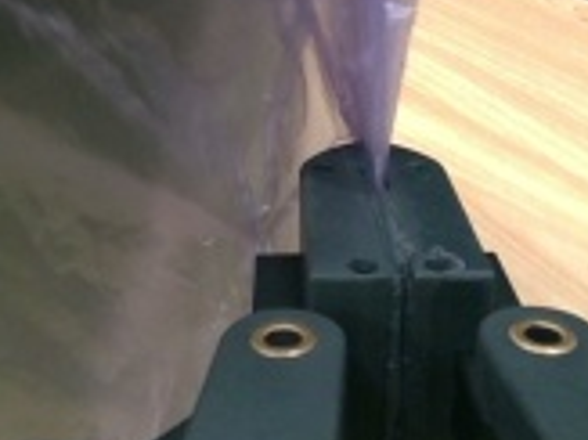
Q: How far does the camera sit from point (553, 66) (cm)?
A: 38.6cm.
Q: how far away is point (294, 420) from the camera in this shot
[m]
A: 0.059m.
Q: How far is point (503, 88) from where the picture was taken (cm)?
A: 37.4cm.
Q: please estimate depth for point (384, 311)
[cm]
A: 7.7cm.
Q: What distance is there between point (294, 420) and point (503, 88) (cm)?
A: 34.0cm.
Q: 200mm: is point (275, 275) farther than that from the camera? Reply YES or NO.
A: NO.
